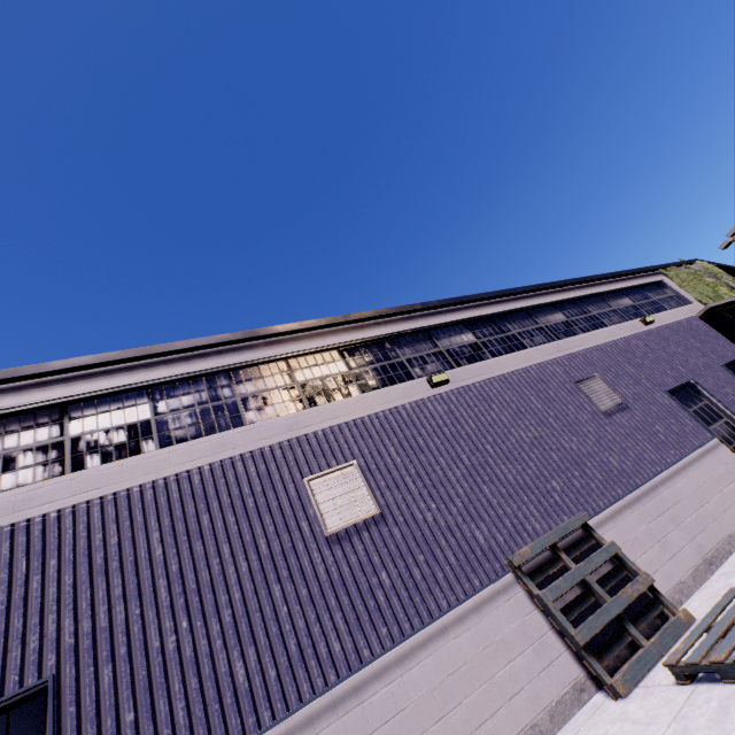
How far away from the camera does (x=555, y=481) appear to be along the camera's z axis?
7.37 meters

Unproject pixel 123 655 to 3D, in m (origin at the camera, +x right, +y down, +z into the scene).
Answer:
(-2.89, 3.41, 4.36)

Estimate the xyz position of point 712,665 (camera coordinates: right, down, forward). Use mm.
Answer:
(3718, 3210, 3959)

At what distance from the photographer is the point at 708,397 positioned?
34.5ft

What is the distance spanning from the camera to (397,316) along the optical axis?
31.7 feet

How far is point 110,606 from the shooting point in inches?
182

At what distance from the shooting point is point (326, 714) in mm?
4418

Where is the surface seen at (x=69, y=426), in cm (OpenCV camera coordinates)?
(-493, 98, 608)

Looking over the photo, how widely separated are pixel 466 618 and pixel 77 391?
24.0 feet

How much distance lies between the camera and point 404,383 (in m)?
8.18

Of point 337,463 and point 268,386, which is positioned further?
point 268,386

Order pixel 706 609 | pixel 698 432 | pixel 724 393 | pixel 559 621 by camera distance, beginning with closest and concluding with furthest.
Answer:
pixel 559 621 → pixel 706 609 → pixel 698 432 → pixel 724 393

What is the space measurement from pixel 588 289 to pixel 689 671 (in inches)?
456

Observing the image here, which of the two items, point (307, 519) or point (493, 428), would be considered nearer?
point (307, 519)

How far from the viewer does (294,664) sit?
15.3 feet

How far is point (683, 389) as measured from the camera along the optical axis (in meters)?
10.7

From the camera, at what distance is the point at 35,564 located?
15.5 feet

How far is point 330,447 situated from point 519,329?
7046mm

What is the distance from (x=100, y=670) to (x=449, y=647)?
171 inches

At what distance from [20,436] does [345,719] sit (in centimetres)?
624

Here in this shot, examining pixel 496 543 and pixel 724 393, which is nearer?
pixel 496 543

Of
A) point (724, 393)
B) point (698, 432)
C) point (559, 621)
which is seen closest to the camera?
point (559, 621)

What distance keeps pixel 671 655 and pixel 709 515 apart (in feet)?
15.5
